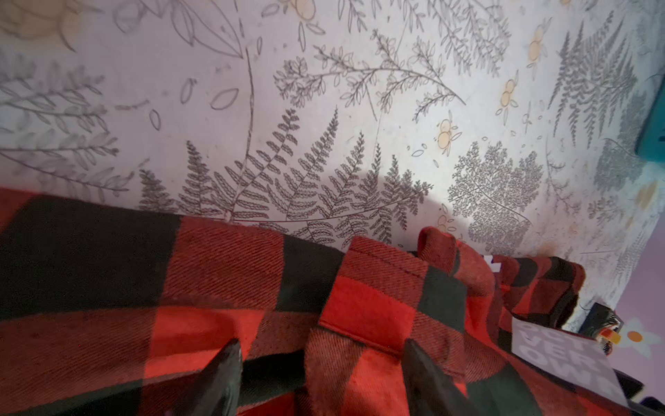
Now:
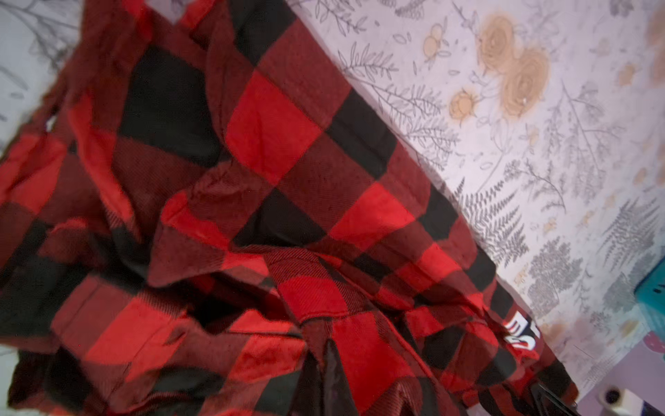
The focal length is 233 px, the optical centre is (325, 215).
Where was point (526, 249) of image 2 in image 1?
[425, 187]
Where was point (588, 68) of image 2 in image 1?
out of view
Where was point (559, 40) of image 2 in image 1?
out of view
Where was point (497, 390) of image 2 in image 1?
on the gripper
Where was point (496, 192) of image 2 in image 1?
[292, 135]
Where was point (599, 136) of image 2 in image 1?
out of view
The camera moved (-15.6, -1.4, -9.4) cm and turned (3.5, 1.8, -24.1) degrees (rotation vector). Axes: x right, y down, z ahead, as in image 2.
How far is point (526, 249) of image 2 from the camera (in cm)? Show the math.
Same point in image 1: (425, 187)
Lens distortion: small
Corrected for the turn = (425, 187) rotated by (-3.5, -1.8, 24.1) degrees = (416, 242)
Shift in x = 416 − 526 = -110 px
Pixels from centre = 416 − 325 = 91 px
Depth = (focal length × move right − pixels from centre × move ahead) / shift = (233 × (-15.6) − 91 × (-9.4)) / (-110) = (-3634.8 − (-855.4)) / (-110) = -2779.4 / (-110) = 25.3 cm
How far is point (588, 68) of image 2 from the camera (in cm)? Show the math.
Same point in image 1: out of view, so can't triangulate
Depth ≈ 18.6 cm
